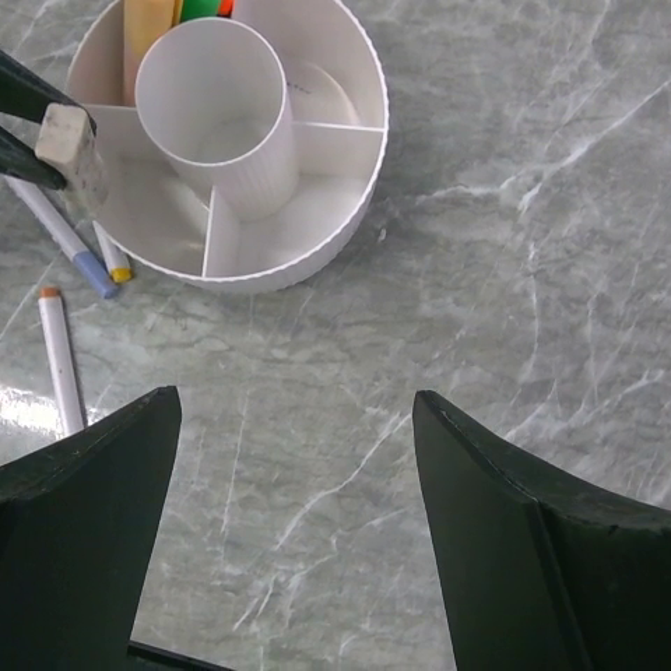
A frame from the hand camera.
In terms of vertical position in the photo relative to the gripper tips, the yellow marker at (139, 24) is further up.
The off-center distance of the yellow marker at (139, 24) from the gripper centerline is 6.6 cm left.
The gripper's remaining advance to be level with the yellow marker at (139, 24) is 15.5 cm.
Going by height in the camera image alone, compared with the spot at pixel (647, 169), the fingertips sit lower.
